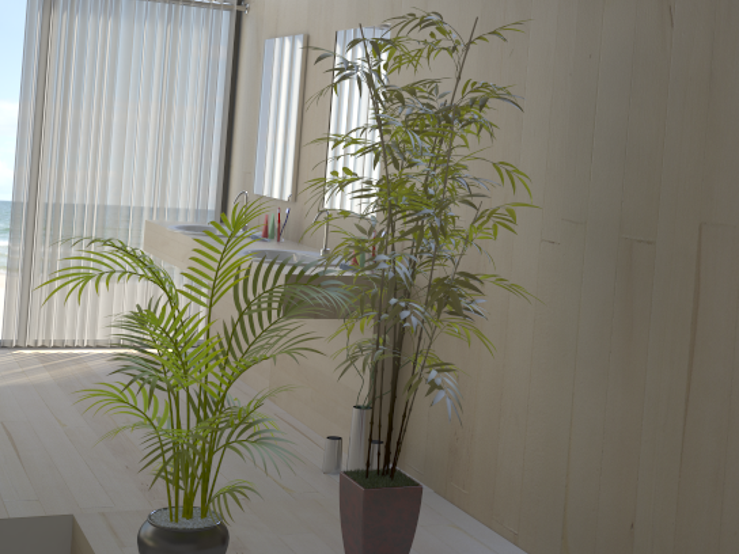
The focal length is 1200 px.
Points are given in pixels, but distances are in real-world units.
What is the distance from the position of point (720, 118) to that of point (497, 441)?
156 centimetres

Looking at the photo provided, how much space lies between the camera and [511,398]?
4.20m

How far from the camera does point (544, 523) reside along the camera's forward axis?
13.1ft

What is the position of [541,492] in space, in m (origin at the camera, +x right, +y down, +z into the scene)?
(0.57, 0.70, 4.01)

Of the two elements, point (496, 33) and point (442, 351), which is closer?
point (496, 33)

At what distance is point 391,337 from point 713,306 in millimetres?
1963

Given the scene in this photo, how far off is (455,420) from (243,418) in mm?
1264

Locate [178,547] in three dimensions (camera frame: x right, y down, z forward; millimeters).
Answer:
(-522, 739, 3430)

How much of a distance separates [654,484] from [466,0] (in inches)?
79.7

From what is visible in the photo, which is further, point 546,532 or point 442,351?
point 442,351

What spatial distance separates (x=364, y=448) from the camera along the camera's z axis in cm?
473

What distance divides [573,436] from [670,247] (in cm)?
76

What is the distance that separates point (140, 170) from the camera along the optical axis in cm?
701

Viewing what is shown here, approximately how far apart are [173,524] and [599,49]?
1.91m

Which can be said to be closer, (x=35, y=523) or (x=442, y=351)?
(x=35, y=523)

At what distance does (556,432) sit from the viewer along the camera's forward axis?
3.93m

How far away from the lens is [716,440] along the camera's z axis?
3.21 metres

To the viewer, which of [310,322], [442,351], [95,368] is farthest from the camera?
[95,368]

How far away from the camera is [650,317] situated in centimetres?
348

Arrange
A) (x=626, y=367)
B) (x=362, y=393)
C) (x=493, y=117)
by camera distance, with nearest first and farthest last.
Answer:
1. (x=626, y=367)
2. (x=493, y=117)
3. (x=362, y=393)

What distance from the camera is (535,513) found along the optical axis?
404 cm

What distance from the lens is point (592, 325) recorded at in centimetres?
375

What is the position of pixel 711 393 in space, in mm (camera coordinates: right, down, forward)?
(916, 310, 3233)
